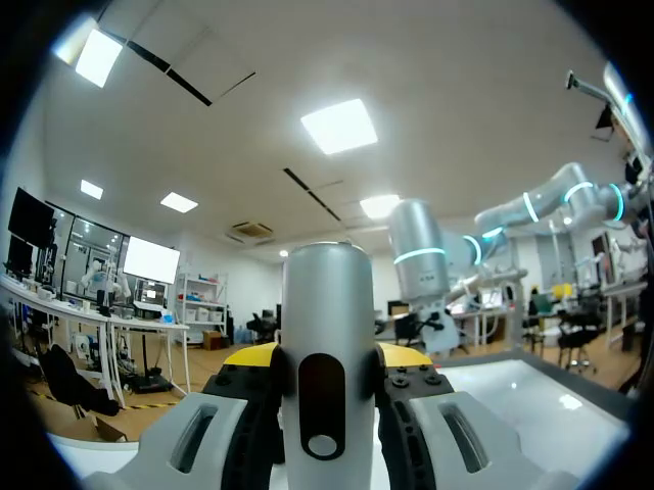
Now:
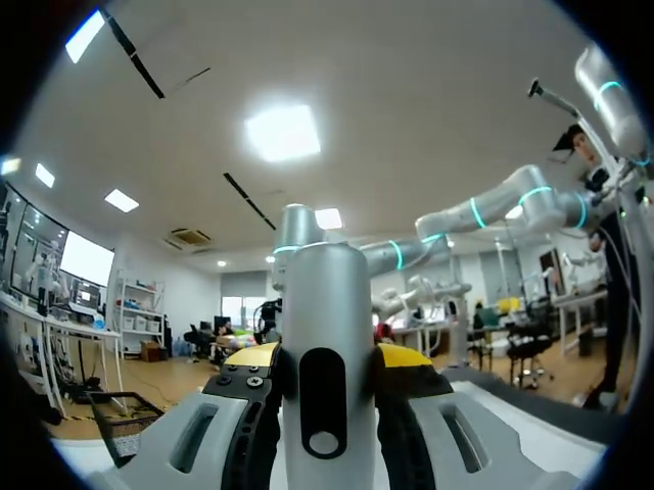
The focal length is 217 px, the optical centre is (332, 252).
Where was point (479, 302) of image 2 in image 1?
[535, 288]
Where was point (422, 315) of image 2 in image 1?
[481, 300]
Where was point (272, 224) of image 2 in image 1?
[334, 213]
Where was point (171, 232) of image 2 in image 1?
[232, 227]
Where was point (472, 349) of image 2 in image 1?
[526, 336]
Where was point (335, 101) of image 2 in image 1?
[385, 93]
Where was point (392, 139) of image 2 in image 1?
[445, 125]
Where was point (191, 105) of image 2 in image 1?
[242, 108]
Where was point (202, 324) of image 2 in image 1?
[264, 312]
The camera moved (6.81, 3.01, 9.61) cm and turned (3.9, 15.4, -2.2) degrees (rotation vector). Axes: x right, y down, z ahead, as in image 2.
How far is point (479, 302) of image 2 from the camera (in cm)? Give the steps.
Same point in image 1: (535, 288)
Lens distortion: too large to triangulate
Depth by eye ≈ 355.0 cm
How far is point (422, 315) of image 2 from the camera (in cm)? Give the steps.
Same point in image 1: (481, 300)
Lens distortion: too large to triangulate
Depth by eye ≈ 421.4 cm
